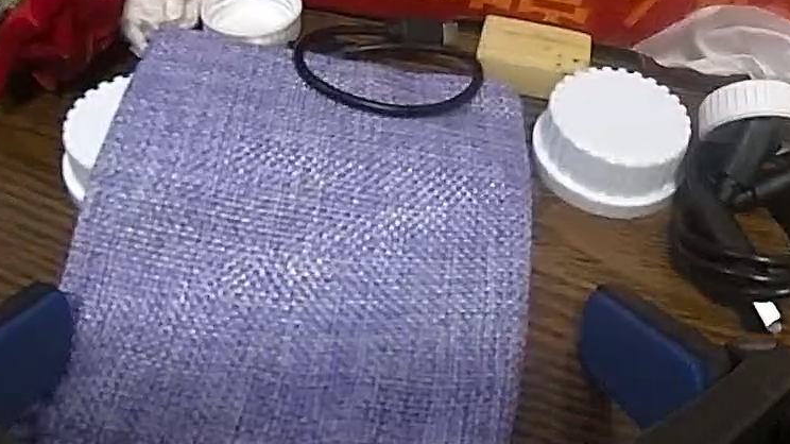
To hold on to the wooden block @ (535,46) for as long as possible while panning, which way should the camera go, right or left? right
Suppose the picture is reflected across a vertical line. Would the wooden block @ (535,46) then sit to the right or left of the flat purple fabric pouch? left
